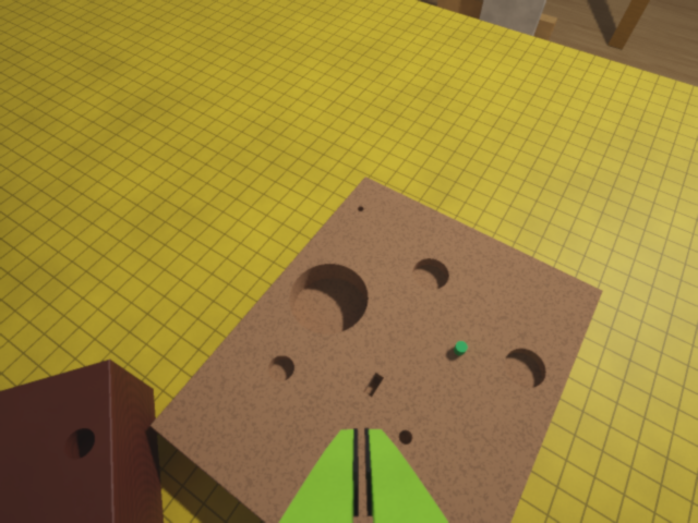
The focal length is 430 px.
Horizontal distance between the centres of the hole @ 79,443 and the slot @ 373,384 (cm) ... 14.2cm
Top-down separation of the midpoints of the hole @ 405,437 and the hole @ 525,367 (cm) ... 8.1cm
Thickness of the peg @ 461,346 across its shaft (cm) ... 0.7cm
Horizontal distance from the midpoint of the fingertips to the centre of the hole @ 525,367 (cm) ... 11.2cm
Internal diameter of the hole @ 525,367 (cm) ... 2.3cm
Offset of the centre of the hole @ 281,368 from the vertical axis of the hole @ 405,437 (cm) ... 7.9cm
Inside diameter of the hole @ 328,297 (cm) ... 5.1cm
